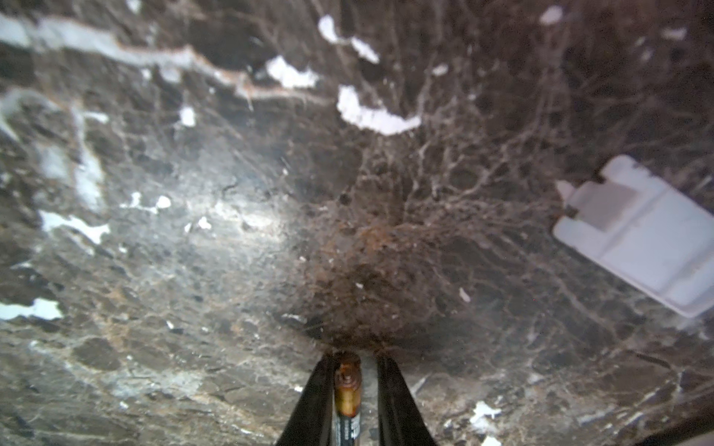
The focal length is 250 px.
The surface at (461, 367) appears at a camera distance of 9.6cm.
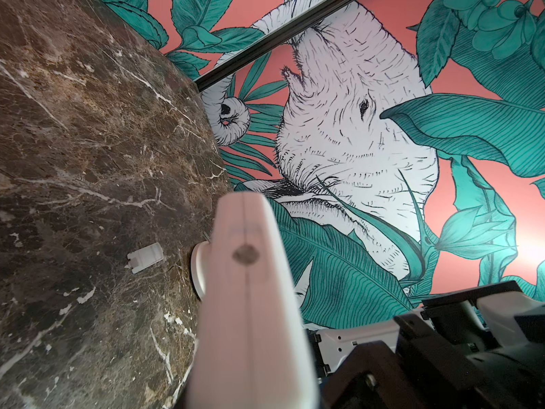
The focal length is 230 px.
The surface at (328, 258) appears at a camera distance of 79.6cm.
